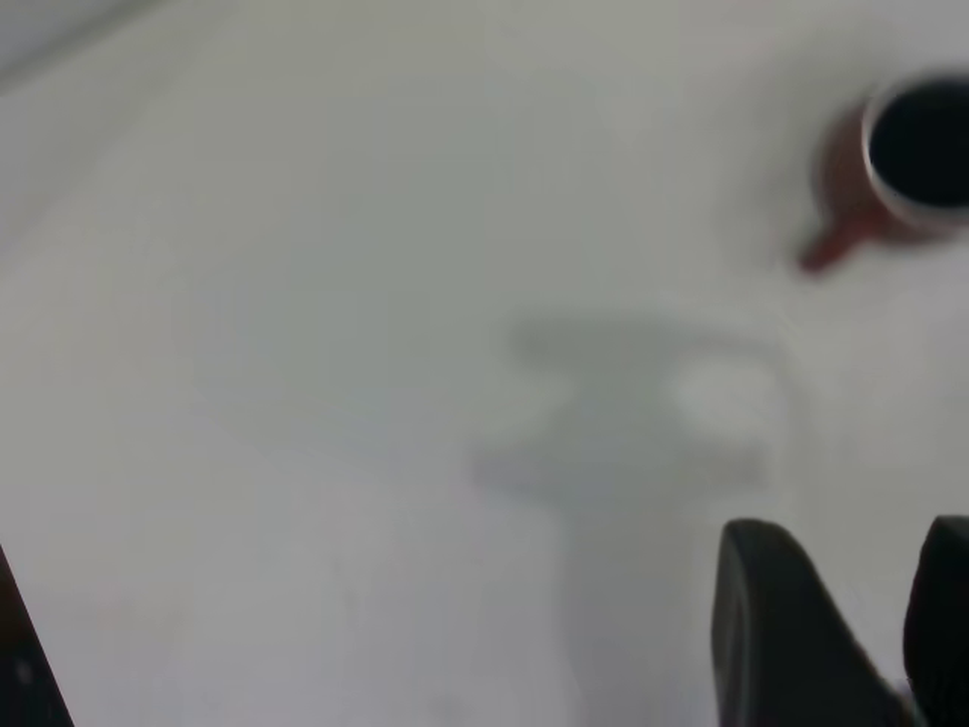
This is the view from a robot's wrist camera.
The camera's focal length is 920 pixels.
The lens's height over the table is 56.1 cm.
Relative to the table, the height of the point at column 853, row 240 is 1.6 cm.
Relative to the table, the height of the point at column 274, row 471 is 0.0 cm.
